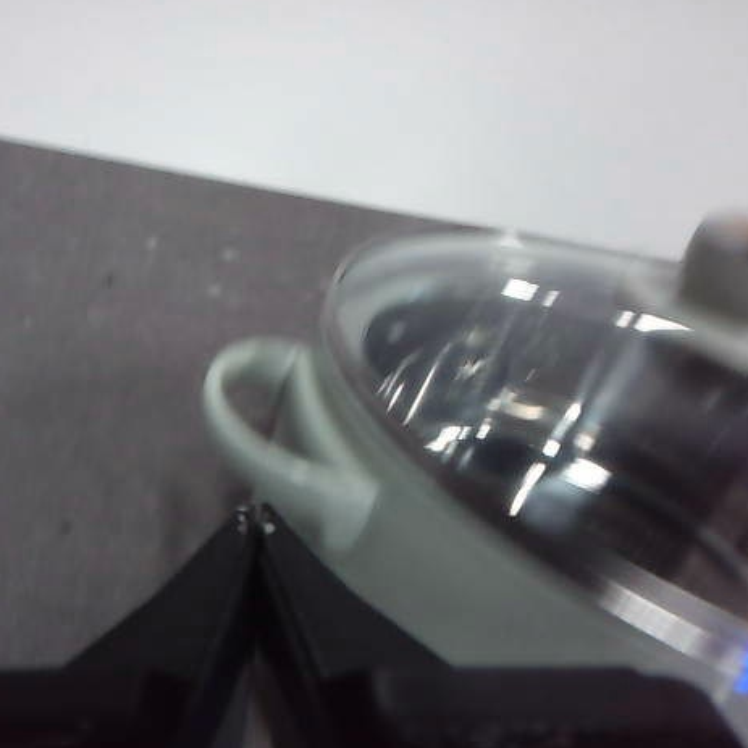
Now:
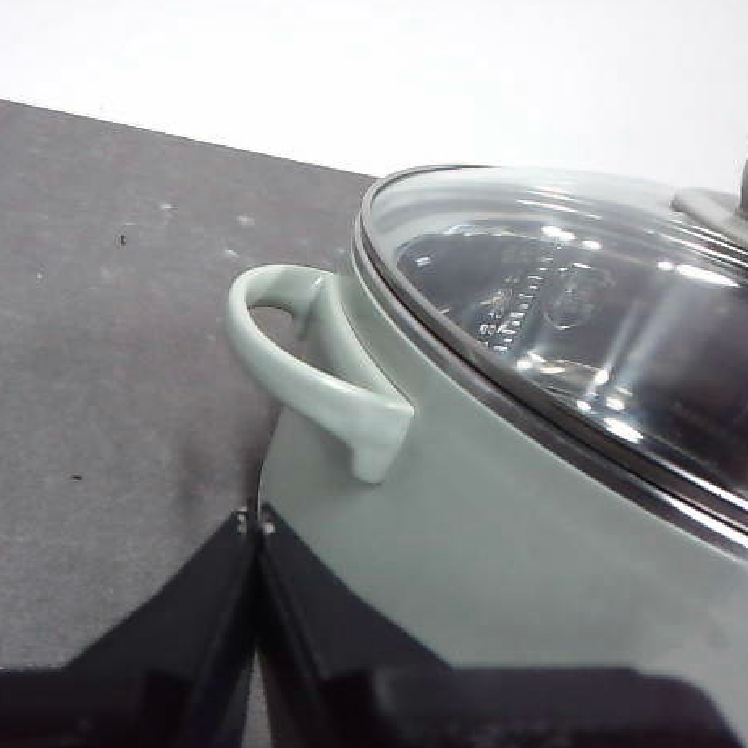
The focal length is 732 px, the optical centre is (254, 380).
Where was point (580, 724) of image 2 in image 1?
on the gripper
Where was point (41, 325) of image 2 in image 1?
[30, 371]
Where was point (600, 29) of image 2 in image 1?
[570, 61]
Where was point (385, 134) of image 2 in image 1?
[364, 164]
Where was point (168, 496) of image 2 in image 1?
[155, 542]
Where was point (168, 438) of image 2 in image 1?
[154, 483]
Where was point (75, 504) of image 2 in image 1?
[64, 554]
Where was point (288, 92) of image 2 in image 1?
[269, 126]
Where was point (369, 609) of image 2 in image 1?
on the gripper
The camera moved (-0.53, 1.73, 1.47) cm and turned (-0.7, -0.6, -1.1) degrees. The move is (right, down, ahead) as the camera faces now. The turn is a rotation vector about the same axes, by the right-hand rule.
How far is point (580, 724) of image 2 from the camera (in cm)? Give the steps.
In image 1: it moves with the camera, so can't triangulate
Estimated depth ~ 5.2 cm
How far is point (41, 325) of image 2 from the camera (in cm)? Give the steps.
In image 1: (30, 371)
Lens distortion: small
Without the rotation = (30, 371) rotated by (0.7, 0.6, 1.1) degrees = (39, 358)
Shift in y = 358 - 325 = 33 px
Pixels from centre = 358 - 380 = -22 px
Depth = (focal length * move down - pixels from centre * move ahead) / shift = (732 * 1.73 - (-22) * 1.47) / 33 = (1266.36 - (-32.34)) / 33 = 1298.7 / 33 = 39.4 cm
